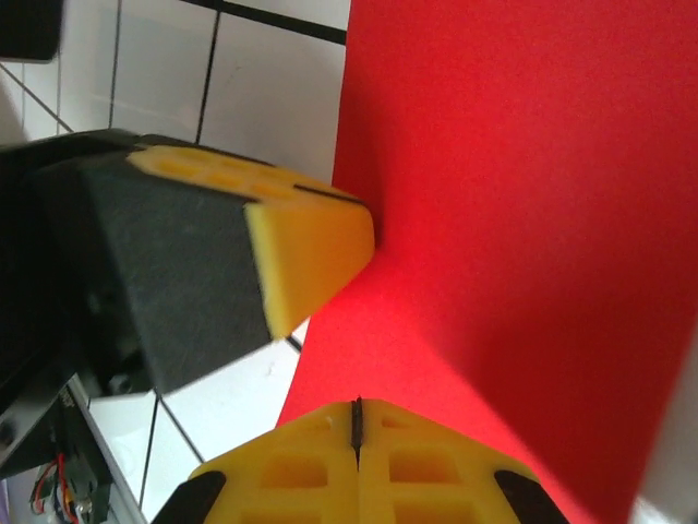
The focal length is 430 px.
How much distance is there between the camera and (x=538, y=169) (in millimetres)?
94

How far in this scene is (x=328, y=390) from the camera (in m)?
0.15

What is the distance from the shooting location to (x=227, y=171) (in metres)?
0.12

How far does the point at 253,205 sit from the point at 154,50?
0.16 m

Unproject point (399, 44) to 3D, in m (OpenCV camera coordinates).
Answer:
(0.014, -0.059, 0.114)

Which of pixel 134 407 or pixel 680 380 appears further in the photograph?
pixel 134 407

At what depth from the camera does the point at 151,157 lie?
108mm

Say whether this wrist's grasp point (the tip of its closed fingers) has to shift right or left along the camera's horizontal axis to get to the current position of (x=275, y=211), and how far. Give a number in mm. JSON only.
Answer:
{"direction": "left", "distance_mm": 18}

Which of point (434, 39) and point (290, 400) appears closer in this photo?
point (434, 39)

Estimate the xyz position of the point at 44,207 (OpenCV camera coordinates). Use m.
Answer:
(-0.067, -0.013, 0.094)

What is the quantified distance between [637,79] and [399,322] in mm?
78

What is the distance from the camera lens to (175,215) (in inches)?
3.60

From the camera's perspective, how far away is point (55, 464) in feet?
1.16

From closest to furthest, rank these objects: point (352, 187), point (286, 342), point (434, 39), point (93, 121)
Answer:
point (434, 39) < point (352, 187) < point (286, 342) < point (93, 121)

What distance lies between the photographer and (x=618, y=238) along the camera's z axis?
8.5cm

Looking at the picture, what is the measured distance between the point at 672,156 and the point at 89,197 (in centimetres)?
11.4

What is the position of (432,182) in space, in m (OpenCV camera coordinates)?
(0.022, -0.022, 0.112)

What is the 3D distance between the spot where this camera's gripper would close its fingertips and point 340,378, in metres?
0.05

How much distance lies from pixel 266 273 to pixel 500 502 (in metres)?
0.07

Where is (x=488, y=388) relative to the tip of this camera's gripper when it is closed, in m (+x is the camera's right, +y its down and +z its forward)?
(0.033, -0.004, 0.014)

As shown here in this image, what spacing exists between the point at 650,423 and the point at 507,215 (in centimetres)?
5.1

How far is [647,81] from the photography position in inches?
3.11

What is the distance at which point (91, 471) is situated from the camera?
31.7cm

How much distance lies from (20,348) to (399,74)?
0.366 feet

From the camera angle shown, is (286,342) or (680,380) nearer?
(680,380)

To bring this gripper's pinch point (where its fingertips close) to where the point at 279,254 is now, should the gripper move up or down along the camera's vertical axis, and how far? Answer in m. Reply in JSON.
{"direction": "up", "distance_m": 0.037}

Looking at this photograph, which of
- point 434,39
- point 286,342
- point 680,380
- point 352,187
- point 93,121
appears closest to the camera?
point 680,380
